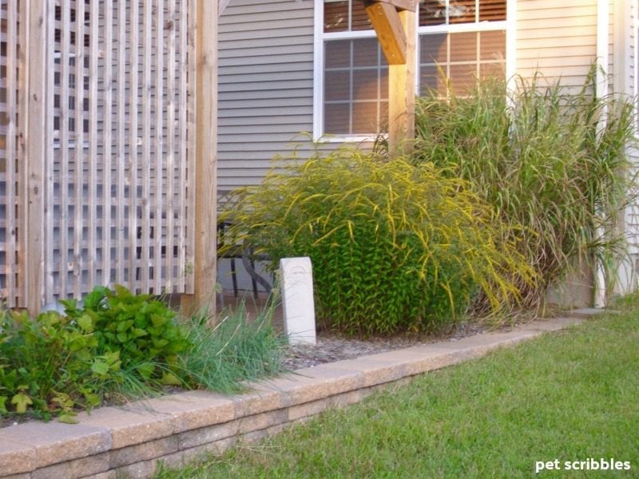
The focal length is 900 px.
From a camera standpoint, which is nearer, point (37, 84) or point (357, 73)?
point (37, 84)

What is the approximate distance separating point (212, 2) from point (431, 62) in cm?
405

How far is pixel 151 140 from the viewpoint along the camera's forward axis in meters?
5.48

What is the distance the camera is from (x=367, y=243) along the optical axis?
5879mm

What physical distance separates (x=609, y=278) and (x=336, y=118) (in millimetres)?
3241

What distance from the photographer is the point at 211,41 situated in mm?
5512

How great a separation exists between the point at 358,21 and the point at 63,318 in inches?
241

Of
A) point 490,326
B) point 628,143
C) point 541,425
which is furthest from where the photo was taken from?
point 628,143

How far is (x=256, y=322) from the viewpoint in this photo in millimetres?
4902

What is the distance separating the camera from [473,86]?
27.4 ft

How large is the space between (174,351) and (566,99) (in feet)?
17.8

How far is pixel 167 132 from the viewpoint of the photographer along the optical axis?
211 inches

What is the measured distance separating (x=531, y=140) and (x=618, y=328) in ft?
5.45

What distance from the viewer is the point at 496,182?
723 cm

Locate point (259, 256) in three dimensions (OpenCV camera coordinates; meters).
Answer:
(-0.44, 0.13, 6.71)

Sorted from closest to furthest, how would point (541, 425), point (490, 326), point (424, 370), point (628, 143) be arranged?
1. point (541, 425)
2. point (424, 370)
3. point (490, 326)
4. point (628, 143)

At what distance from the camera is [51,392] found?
12.0 feet

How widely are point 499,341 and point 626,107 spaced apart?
10.1 ft

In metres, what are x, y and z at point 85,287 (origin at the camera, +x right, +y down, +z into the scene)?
(-1.27, 0.26, 4.84)

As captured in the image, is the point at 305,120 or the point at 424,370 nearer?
the point at 424,370

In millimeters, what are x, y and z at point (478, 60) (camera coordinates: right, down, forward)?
(1571, -1777, 8891)

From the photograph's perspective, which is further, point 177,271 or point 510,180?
point 510,180

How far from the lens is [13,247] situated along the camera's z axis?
14.5ft
